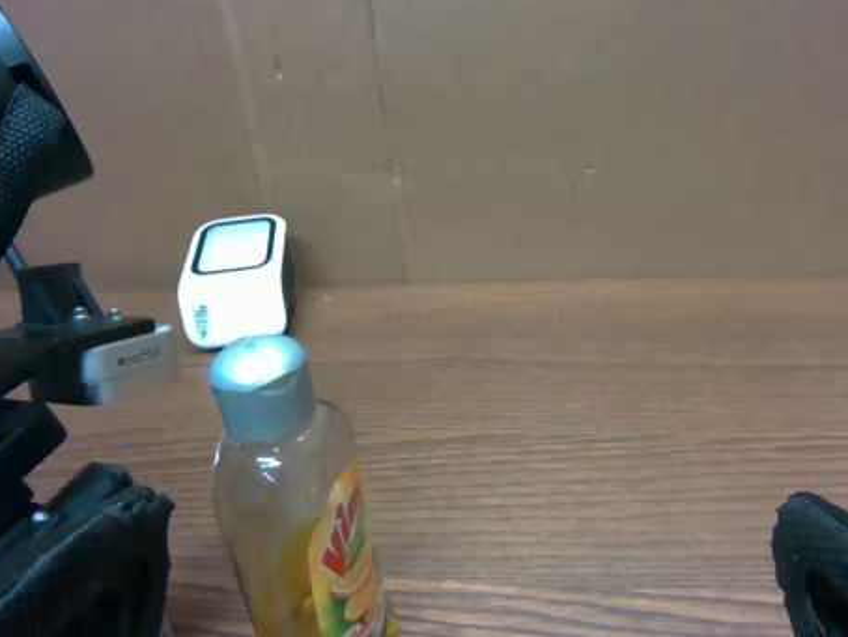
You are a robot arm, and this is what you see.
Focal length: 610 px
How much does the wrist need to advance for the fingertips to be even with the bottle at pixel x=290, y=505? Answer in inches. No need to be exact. About 3 in
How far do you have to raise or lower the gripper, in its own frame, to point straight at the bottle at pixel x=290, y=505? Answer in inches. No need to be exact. 3 in down
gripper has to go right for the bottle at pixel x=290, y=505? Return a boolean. False
